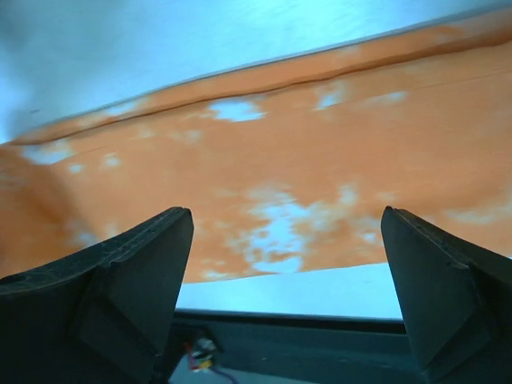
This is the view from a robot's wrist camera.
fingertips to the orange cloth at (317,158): 13.8 cm
